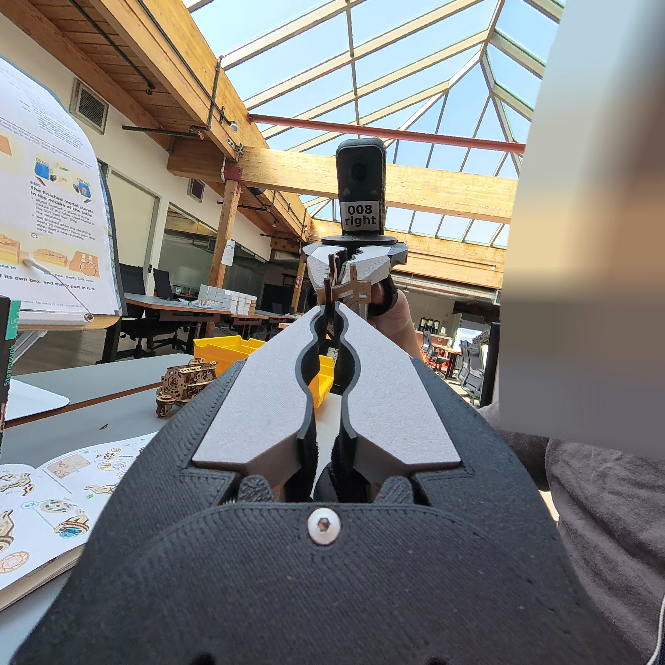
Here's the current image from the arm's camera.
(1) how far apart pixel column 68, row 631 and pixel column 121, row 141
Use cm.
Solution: That's roughly 578.6 centimeters.
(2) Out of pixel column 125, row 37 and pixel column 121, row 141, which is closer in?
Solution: Pixel column 125, row 37, by the look of it.
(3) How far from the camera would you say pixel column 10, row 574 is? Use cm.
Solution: Around 17.5 centimeters.
